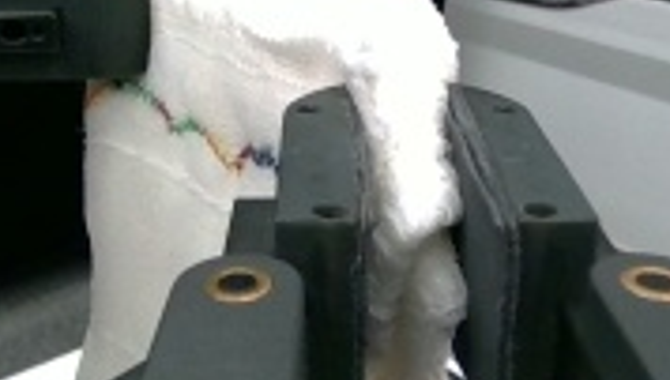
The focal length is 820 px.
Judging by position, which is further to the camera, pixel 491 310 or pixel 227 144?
pixel 227 144

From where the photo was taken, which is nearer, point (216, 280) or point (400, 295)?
point (216, 280)

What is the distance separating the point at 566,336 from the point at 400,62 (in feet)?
0.145

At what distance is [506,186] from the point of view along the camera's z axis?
8.4 cm

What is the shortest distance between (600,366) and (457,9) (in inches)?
70.14

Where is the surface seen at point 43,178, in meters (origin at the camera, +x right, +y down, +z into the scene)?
(-0.544, -0.023, 1.531)

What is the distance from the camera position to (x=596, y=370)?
70 mm

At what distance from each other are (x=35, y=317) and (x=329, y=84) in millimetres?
1631

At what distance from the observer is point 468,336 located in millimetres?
92

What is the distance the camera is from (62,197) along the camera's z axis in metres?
1.575

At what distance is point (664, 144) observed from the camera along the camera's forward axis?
1513mm

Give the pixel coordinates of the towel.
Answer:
(287, 80)

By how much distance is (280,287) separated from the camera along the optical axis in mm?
70

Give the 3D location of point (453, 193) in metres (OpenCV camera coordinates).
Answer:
(0.014, 0.000, 0.094)

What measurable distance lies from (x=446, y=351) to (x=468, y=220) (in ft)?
0.053

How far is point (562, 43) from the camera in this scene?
63.39 inches

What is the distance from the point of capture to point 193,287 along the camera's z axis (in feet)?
0.228

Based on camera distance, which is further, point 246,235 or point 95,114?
point 95,114
